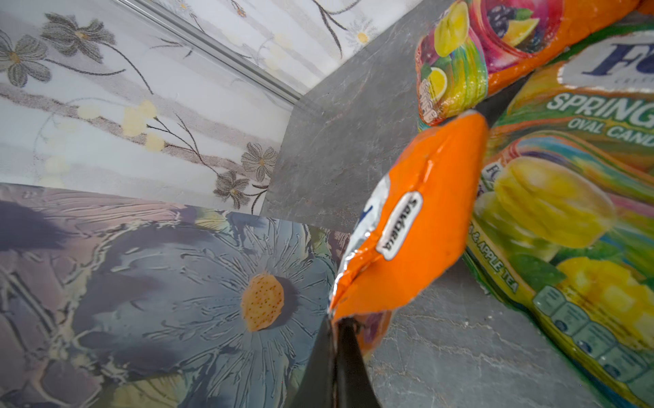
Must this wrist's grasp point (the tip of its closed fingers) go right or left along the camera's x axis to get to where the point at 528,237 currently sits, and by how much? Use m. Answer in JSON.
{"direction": "right", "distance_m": 0.097}

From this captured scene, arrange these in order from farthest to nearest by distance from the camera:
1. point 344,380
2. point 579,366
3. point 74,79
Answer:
point 74,79, point 579,366, point 344,380

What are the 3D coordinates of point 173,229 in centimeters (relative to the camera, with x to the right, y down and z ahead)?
(-9.9, 1.8, 14.4)

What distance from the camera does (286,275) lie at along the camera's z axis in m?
0.189

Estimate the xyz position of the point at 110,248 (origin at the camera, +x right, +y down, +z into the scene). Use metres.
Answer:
(-0.113, 0.024, 0.117)

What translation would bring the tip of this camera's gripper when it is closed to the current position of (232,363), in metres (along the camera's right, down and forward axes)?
(-0.064, 0.047, 0.050)

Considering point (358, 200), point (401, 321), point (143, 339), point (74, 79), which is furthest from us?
point (74, 79)

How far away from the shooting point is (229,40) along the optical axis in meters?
0.547

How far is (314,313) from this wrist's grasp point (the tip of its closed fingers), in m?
0.119

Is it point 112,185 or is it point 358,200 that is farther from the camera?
point 112,185

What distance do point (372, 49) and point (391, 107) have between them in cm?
14.3

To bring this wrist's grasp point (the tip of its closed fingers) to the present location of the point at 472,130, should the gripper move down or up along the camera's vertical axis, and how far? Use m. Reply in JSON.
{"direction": "up", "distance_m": 0.070}

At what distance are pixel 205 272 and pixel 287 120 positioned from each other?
59.2cm

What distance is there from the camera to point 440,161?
7.2cm

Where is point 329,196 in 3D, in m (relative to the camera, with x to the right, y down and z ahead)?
(-0.004, -0.002, 0.338)

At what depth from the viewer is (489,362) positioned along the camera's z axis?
13.6 centimetres

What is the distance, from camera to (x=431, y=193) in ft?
0.239

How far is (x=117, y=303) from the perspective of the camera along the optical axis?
0.112 meters

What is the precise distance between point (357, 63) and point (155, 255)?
386mm

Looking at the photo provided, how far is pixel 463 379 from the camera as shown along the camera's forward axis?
14.4 cm

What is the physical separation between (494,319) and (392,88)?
248mm

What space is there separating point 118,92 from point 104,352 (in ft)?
1.983

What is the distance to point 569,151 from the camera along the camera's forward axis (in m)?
0.112

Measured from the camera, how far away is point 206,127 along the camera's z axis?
0.582 meters

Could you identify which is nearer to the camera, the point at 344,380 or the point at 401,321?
the point at 344,380

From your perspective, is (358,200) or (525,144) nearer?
(525,144)

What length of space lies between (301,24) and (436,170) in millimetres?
484
